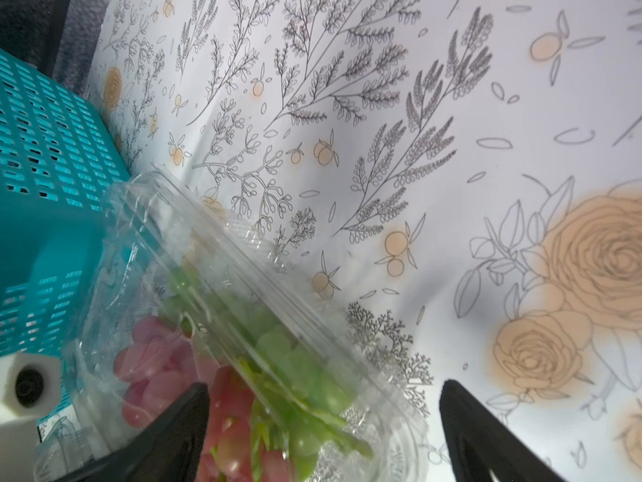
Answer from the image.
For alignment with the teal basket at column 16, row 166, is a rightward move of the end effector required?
No.
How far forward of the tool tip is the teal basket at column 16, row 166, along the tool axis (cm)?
10.6 cm.
